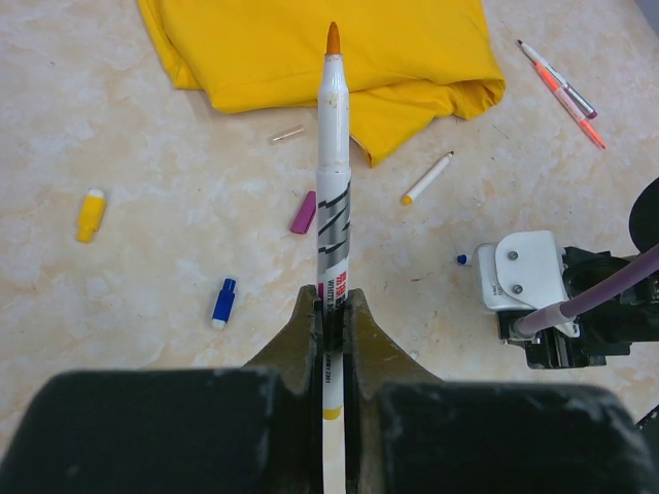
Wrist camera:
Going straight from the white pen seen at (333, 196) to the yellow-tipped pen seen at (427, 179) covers 12.0in.
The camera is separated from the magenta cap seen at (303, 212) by 13.7in.
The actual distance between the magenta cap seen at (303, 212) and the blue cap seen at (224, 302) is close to 4.0in.
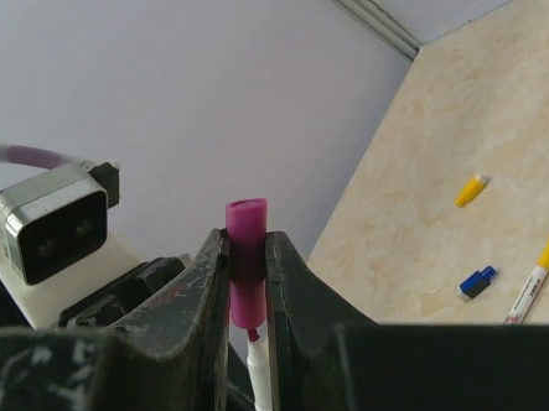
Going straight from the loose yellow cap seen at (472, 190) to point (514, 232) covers 3.3in.
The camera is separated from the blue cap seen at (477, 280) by 17.2in.
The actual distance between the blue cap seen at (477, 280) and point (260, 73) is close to 21.5in.
